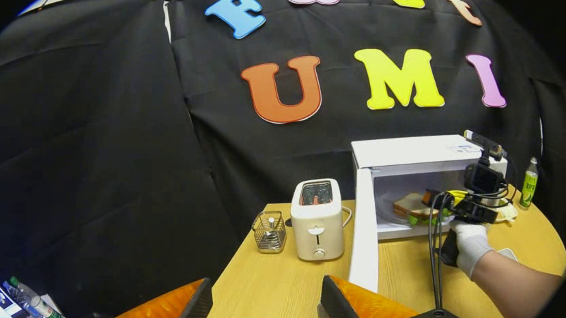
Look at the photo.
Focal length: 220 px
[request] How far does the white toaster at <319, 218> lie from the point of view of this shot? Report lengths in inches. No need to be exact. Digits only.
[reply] 17
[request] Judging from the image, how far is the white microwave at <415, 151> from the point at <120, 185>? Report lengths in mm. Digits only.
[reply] 881
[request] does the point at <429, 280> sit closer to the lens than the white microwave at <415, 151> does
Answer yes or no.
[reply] Yes
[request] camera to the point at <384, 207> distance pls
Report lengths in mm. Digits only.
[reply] 585
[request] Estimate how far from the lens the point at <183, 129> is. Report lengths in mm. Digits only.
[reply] 775
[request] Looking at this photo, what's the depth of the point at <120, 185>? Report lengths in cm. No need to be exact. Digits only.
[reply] 57
